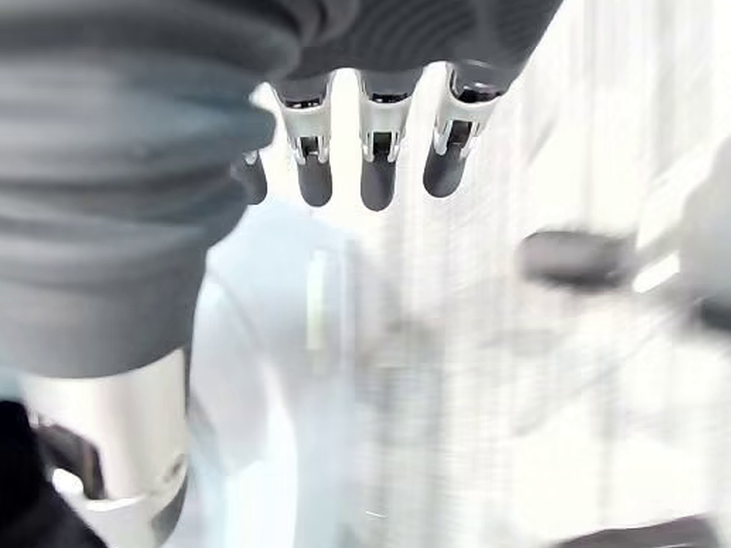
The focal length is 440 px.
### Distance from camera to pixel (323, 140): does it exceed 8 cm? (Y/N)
Y.

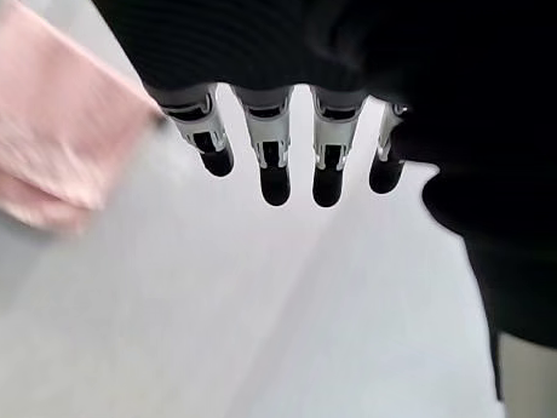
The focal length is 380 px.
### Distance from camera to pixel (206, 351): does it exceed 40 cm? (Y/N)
Y.

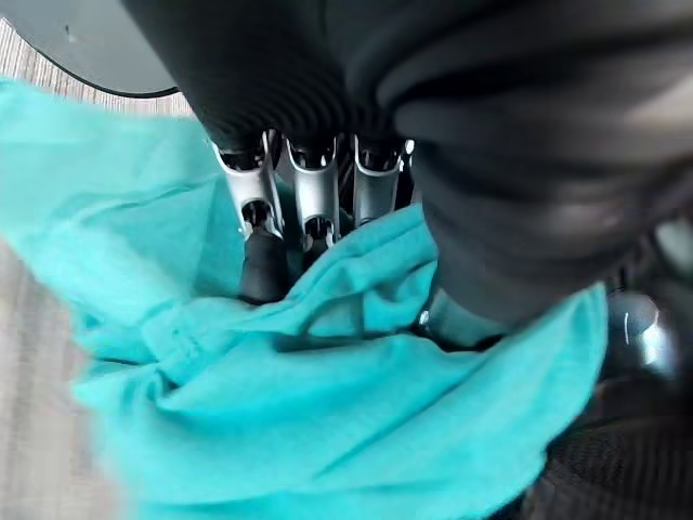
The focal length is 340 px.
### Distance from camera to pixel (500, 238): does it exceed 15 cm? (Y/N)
N.

